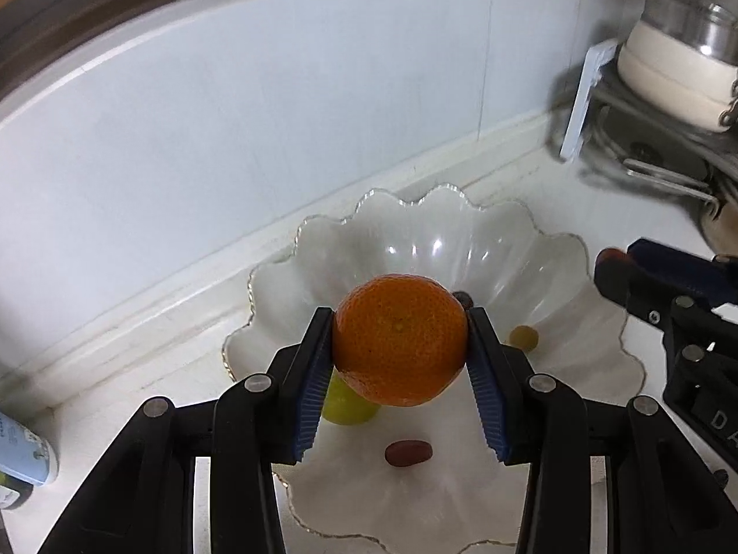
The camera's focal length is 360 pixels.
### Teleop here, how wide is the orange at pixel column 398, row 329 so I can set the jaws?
About 41 millimeters.

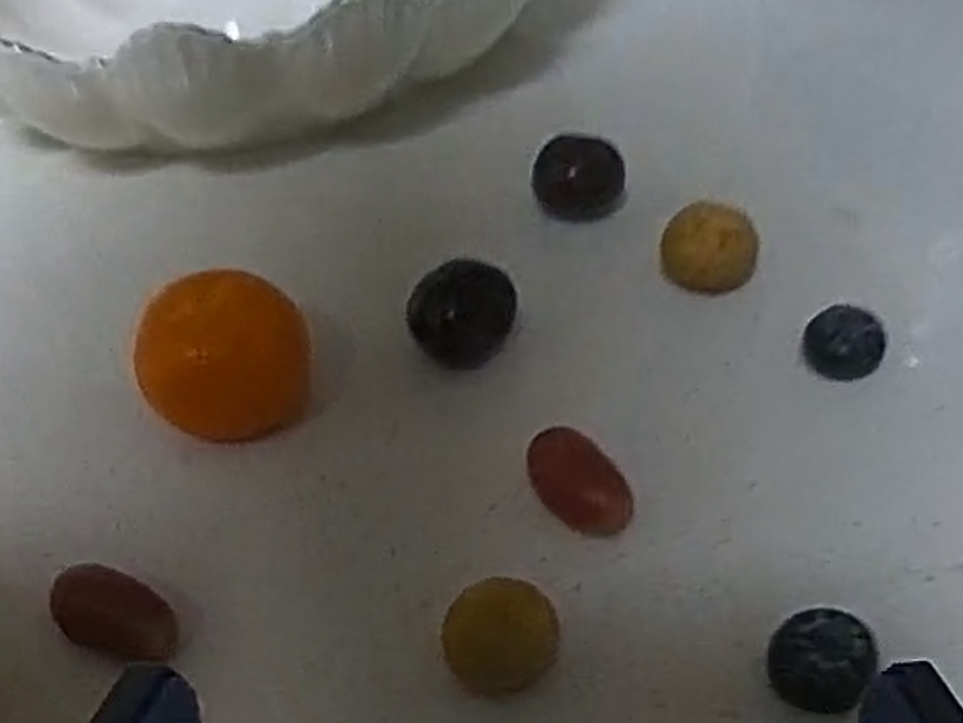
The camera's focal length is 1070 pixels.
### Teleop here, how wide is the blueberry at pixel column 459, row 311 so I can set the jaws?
About 28 millimeters.

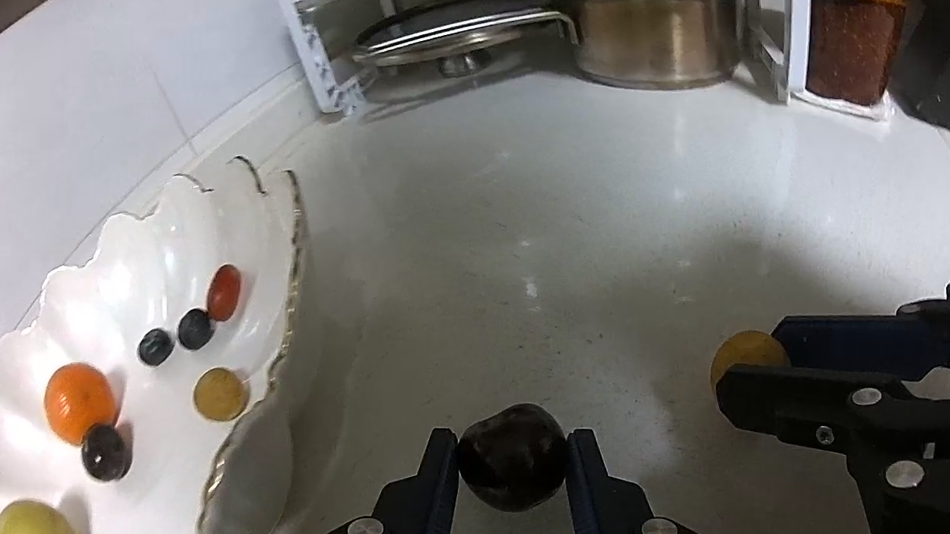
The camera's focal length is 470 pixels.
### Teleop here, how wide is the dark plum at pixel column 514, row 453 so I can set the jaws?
About 28 millimeters.

